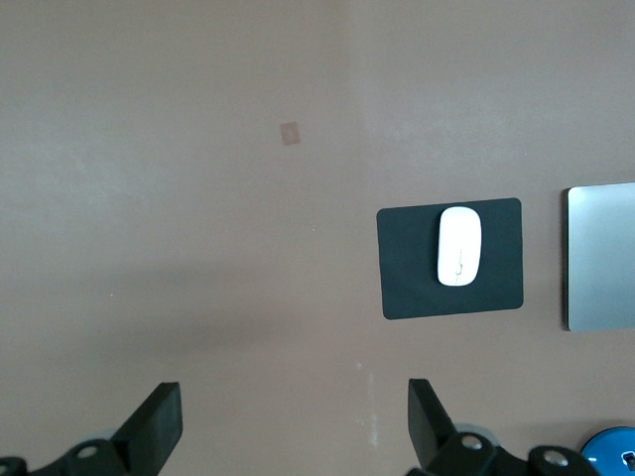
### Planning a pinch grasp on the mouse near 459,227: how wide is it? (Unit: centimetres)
That'd be about 5.8 centimetres.

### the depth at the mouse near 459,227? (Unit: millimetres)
Close to 531 millimetres.

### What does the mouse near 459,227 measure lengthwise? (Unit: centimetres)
About 11.2 centimetres, I think.

